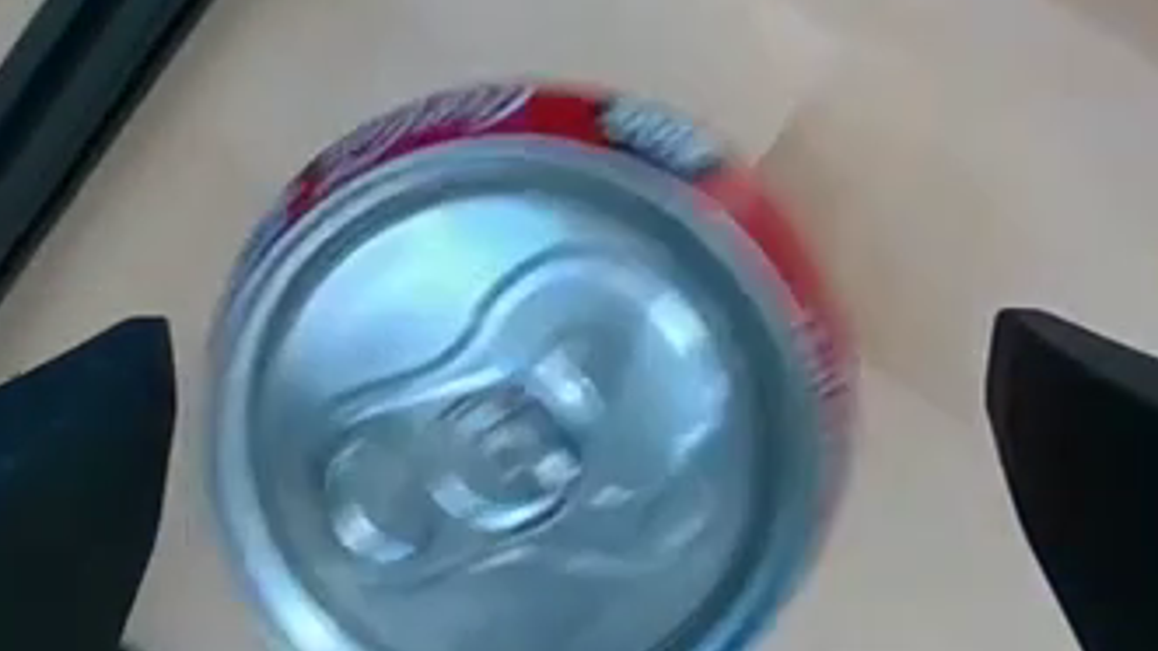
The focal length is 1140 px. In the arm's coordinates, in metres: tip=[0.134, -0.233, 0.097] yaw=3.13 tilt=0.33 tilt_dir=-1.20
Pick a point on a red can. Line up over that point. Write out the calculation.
Red can: at (523, 418)
Spot straight below the gripper: (581, 374)
Gap right in the picture ≈ -0.005 m
Gap up in the picture ≈ -0.001 m
Picture right, in the arm's axes = (cos(yaw), sin(yaw)) = (cos(3.13), sin(3.13)) = (-1.000, 0.012)
Picture up, in the arm's axes = (-sin(yaw), cos(yaw)) = (-0.012, -1.000)
Move = gap right · picture right + gap up · picture up = -0.005 · (-1.000, 0.012) + (-0.001) · (-0.012, -1.000) = (0.005, 0.001) m
New position = tip + move = (0.134, -0.233) + (0.005, 0.001) = (0.139, -0.232) m
Distance to move = √(0.005² + 0.001²) = 0.005 m
Lined up to begin with (within 0.02 m)? 0.005 < 0.02, so yes
